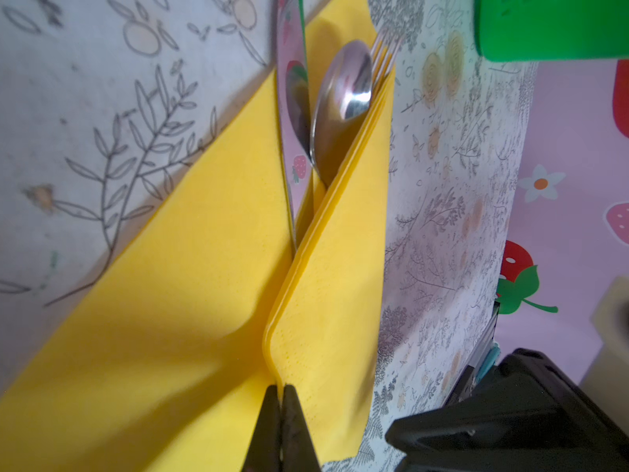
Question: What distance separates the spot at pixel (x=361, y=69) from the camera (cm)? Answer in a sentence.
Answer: The camera is separated from the spot at pixel (x=361, y=69) by 10.2 cm.

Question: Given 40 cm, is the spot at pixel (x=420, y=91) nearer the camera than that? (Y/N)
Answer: Y

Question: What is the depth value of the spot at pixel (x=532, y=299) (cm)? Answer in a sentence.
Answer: The range from the camera to the spot at pixel (x=532, y=299) is 59.5 cm.

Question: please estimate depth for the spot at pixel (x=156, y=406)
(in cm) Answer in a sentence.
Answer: From the lens, the spot at pixel (x=156, y=406) is about 7.3 cm away.

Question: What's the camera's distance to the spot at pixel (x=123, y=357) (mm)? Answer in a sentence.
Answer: In this image, the depth of the spot at pixel (x=123, y=357) is roughly 65 mm.

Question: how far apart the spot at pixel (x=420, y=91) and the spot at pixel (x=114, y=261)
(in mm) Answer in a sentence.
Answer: The vector from the spot at pixel (x=420, y=91) to the spot at pixel (x=114, y=261) has a length of 188 mm.

